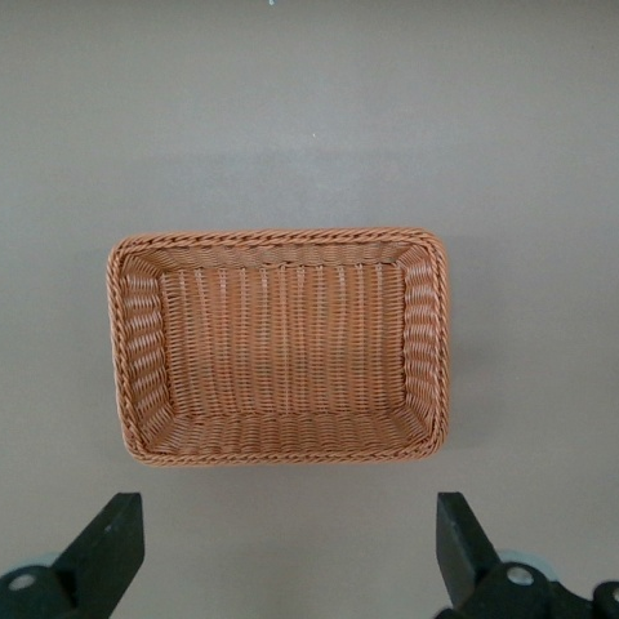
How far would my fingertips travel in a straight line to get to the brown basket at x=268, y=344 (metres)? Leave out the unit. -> 0.402
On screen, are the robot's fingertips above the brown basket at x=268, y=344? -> no
